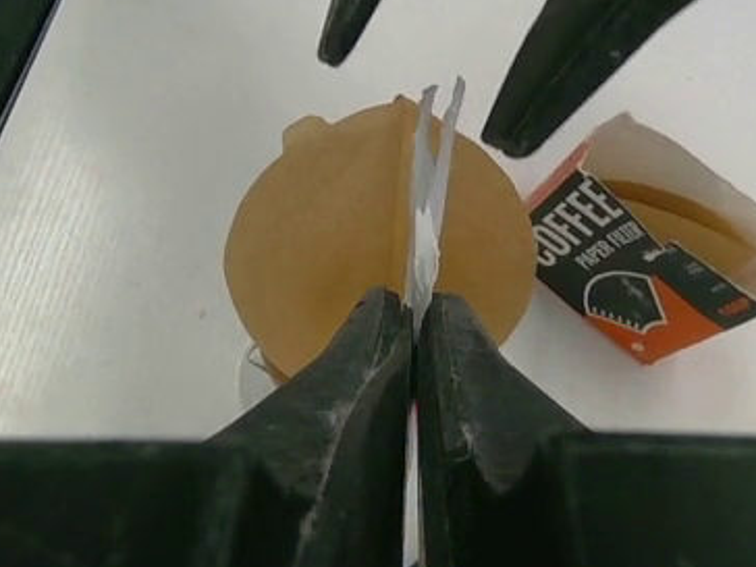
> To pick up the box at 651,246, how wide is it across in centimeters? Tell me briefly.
Close to 13.4 cm.
